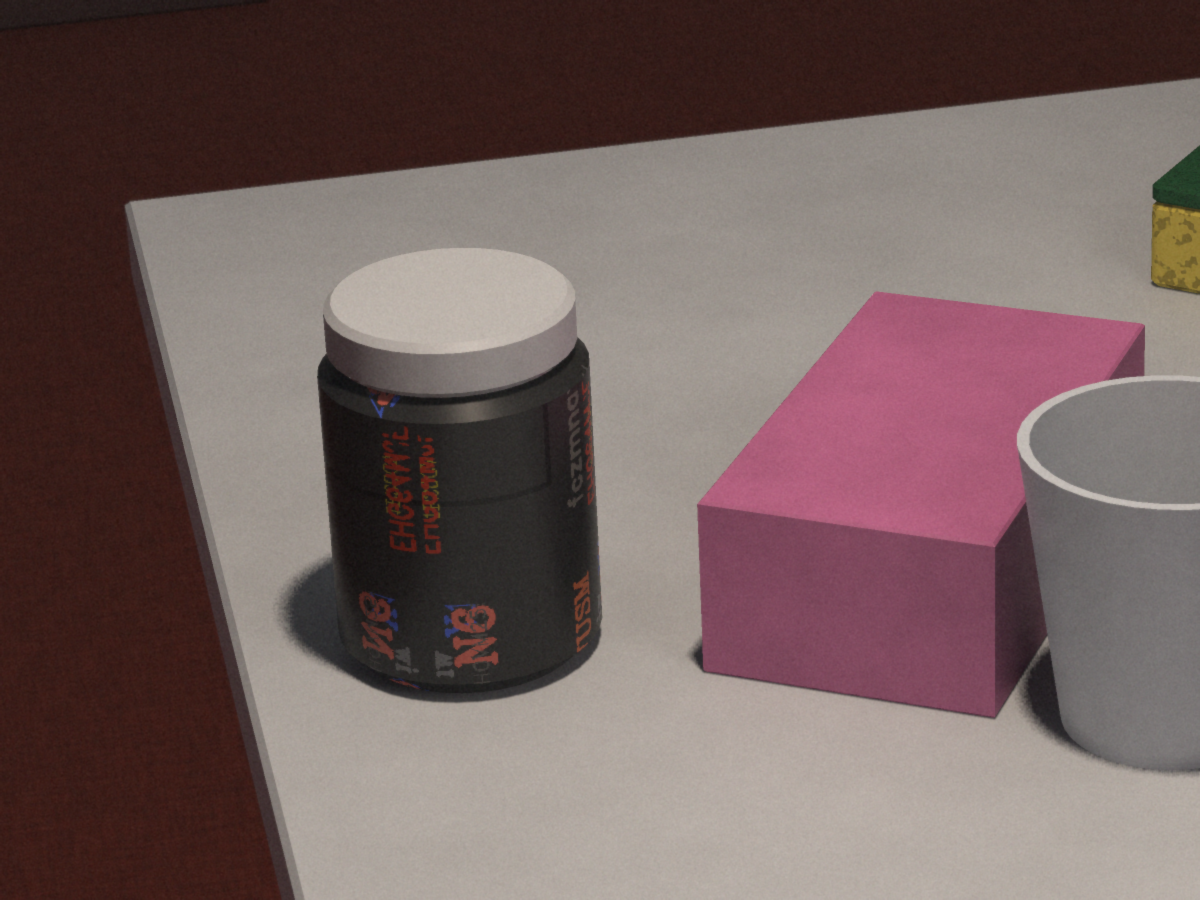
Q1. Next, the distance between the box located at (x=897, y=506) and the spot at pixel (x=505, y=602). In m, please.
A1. 0.104m

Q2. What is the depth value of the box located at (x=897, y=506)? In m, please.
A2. 1.002m

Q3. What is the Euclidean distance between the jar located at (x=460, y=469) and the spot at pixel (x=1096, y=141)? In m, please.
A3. 0.434m

